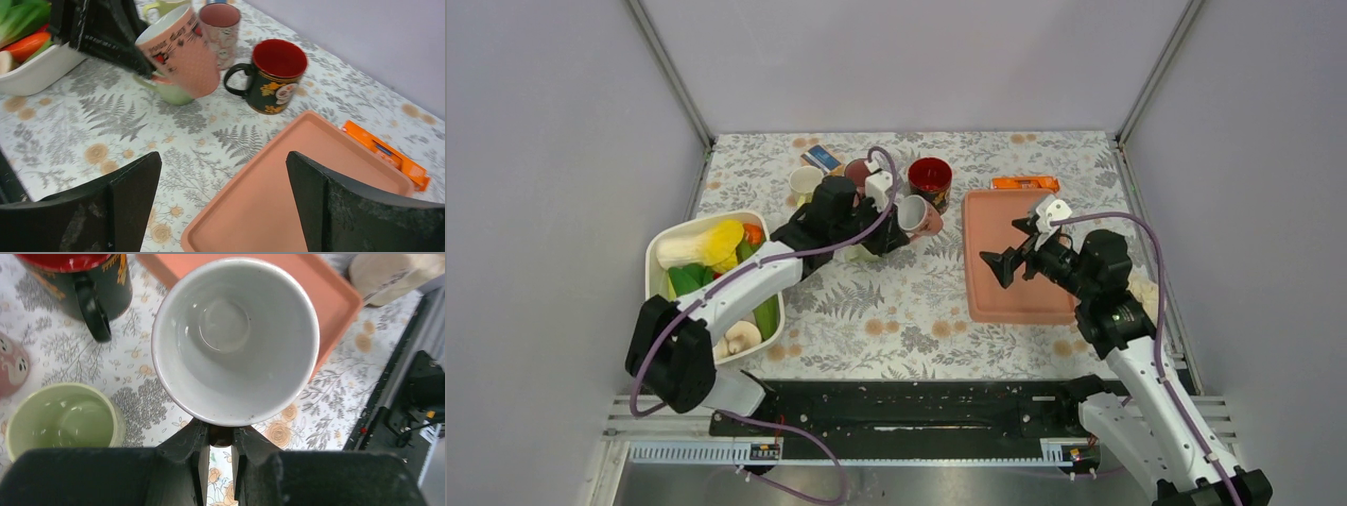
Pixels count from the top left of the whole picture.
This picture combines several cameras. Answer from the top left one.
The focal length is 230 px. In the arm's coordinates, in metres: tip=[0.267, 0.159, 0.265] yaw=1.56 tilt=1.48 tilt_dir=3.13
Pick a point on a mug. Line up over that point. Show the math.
Mug: pixel (183, 50)
Spot straight below the gripper: (213, 228)
Offset right in the picture ~ -0.039 m
Offset up in the picture ~ 0.118 m
Picture right, in the arm's axes = (cos(yaw), sin(yaw)) = (cos(1.56), sin(1.56)) = (0.011, 1.000)
Picture up, in the arm's axes = (-sin(yaw), cos(yaw)) = (-1.000, 0.011)
Move = offset right * picture right + offset up * picture up = -0.039 * (0.011, 1.000) + 0.118 * (-1.000, 0.011) = (-0.118, -0.038) m
Goal = tip + move = (0.267, 0.159) + (-0.118, -0.038) = (0.149, 0.121) m
Distance to move = sqrt((-0.118)**2 + (-0.038)**2) = 0.124 m
Lined up before moving (within 0.02 m)? 0.124 >= 0.02, so no
